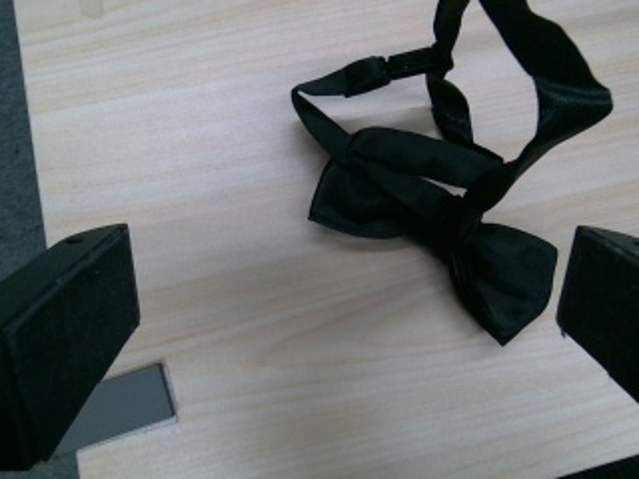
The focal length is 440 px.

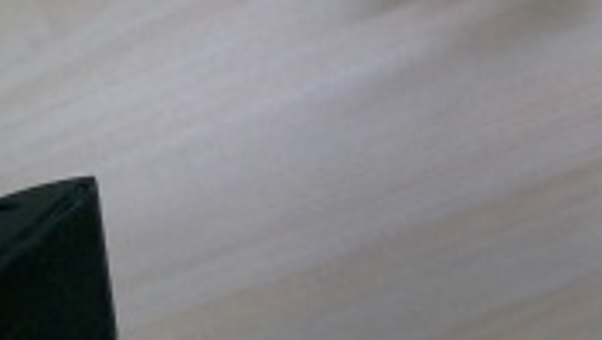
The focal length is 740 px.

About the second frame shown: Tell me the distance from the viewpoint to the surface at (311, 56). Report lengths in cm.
Around 22.4 cm.
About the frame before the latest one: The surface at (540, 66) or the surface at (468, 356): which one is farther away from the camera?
I think the surface at (468, 356).
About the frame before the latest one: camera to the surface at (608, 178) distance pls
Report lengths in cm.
Maybe 19.1 cm.
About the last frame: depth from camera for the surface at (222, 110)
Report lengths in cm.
I'd say 22.5 cm.
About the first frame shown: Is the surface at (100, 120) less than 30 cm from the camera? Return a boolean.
true
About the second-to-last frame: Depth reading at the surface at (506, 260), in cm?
It's roughly 17.0 cm from the lens.
